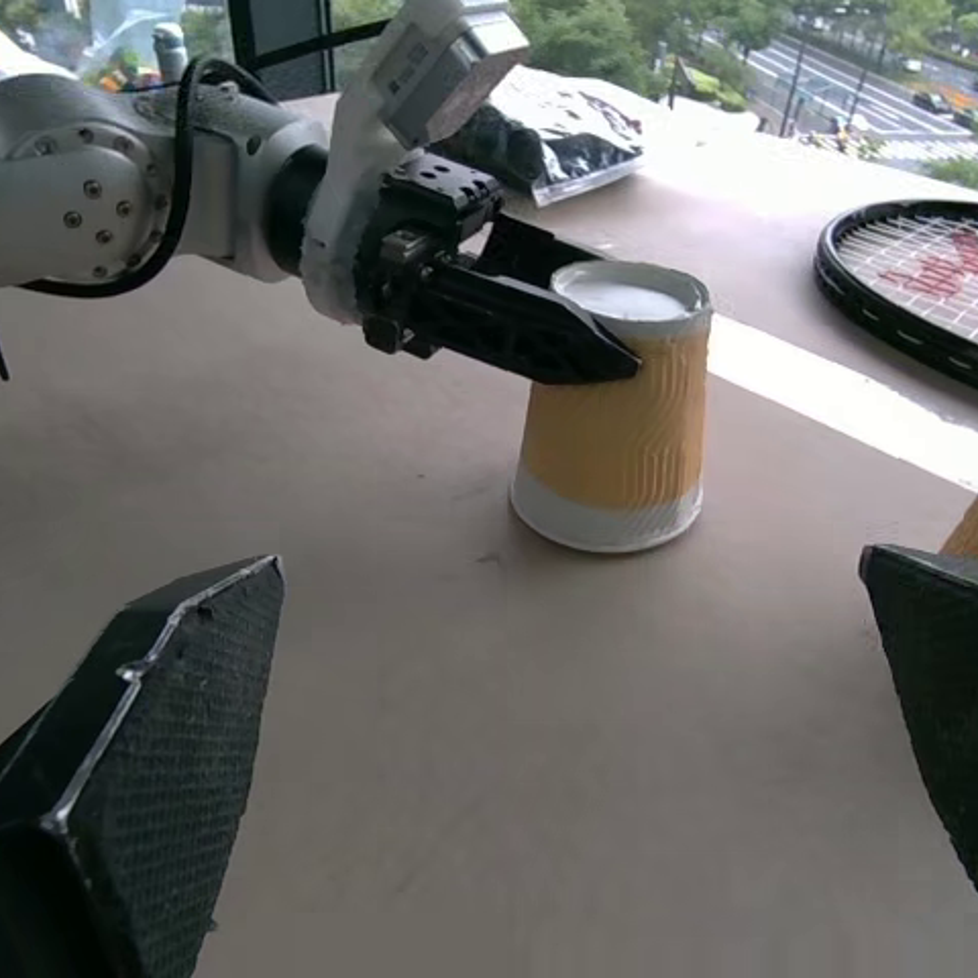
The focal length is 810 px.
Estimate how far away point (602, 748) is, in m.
0.224
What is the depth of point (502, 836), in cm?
20.3
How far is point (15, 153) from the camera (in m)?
0.235
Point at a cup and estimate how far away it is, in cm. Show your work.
Pixel: (616, 416)
Edge pixels: (595, 553), (650, 265)
Apparent size = sqrt((650 - 595)**2 + (553 - 265)**2) = 293 px
Actual size ~ 10.1 cm
Distance from the camera = focal length * actual size / apparent size = 810 * 10.1 / 293 = 27.9 cm
